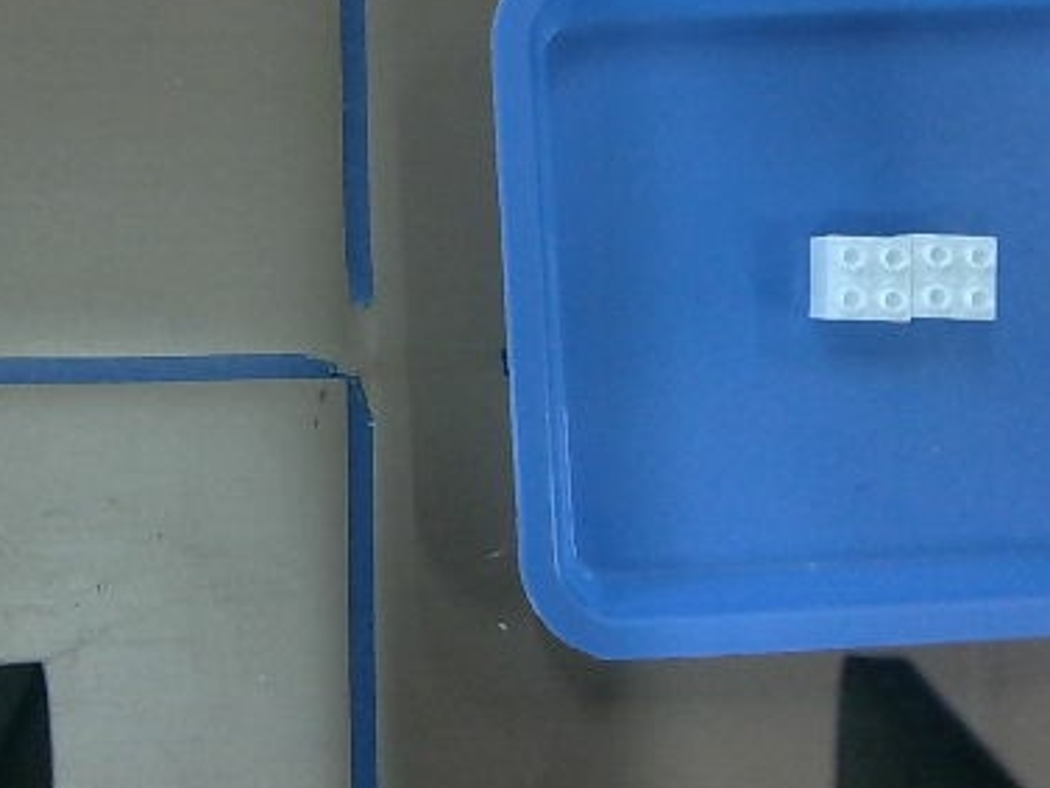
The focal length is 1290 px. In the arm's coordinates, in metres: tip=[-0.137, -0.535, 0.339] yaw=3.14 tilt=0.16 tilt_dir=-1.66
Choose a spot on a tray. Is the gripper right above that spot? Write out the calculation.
Tray: pixel (753, 477)
Going straight down, the gripper lands at: (371, 407)
Error right in the picture: about 0.149 m
Error up in the picture: about -0.030 m
Picture right, in the arm's axes = (cos(yaw), sin(yaw)) = (cos(3.14), sin(3.14)) = (-1.000, 0.002)
Picture up, in the arm's axes = (-sin(yaw), cos(yaw)) = (-0.002, -1.000)
Move = error right * picture right + error up * picture up = 0.149 * (-1.000, 0.002) + (-0.030) * (-0.002, -1.000) = (-0.149, 0.030) m
Goal = tip + move = (-0.137, -0.535) + (-0.149, 0.030) = (-0.286, -0.505) m
Distance to move = sqrt((-0.149)^2 + 0.030^2) = 0.152 m
Lined up (within 0.02 m)? 0.152 >= 0.02, so no
